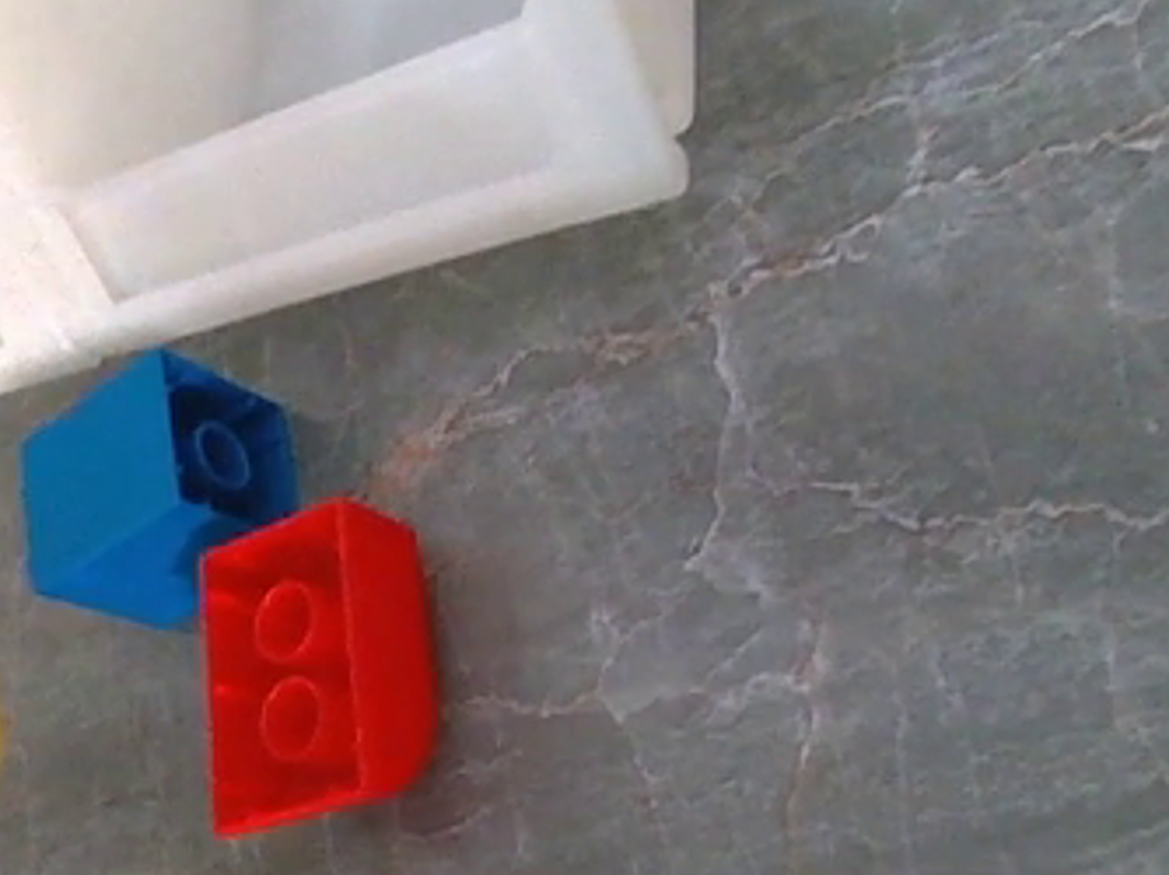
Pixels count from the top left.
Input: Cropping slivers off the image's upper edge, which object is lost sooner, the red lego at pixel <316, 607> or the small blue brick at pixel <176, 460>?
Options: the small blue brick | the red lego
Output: the small blue brick
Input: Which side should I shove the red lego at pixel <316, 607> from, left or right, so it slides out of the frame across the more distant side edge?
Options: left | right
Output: left
